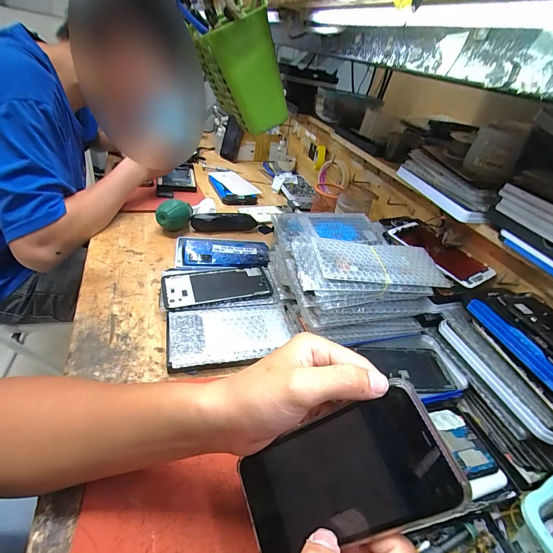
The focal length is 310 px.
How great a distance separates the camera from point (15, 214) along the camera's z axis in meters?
0.471

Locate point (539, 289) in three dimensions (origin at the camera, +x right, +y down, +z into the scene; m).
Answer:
(0.333, 0.017, 0.391)

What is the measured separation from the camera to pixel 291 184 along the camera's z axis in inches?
34.03

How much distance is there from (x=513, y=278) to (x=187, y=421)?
0.439 metres

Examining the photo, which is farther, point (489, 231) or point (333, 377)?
point (489, 231)

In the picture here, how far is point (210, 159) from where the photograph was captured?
100.9cm

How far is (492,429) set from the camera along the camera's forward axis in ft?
1.241

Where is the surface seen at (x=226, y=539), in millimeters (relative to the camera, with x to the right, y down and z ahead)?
(-42, 221, 260)

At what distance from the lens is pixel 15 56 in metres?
0.465

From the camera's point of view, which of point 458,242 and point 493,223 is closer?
point 493,223

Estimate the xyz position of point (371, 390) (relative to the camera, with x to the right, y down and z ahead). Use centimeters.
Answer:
(6.1, 7.3, 19.9)

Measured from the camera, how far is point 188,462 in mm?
302

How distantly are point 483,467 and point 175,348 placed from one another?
1.168 feet

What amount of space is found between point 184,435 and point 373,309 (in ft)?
0.881

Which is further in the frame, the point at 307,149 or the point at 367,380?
the point at 307,149

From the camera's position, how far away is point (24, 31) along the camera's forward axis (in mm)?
524

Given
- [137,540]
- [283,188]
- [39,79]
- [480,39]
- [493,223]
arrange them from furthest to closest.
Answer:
[283,188]
[39,79]
[493,223]
[137,540]
[480,39]

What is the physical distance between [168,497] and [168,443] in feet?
0.292

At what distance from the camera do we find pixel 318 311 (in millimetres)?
378

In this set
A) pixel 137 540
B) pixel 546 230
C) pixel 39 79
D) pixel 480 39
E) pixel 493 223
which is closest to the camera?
pixel 480 39

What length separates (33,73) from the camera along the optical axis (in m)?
0.478

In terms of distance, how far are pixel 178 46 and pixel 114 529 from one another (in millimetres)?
887

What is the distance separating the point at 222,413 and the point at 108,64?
0.888 metres
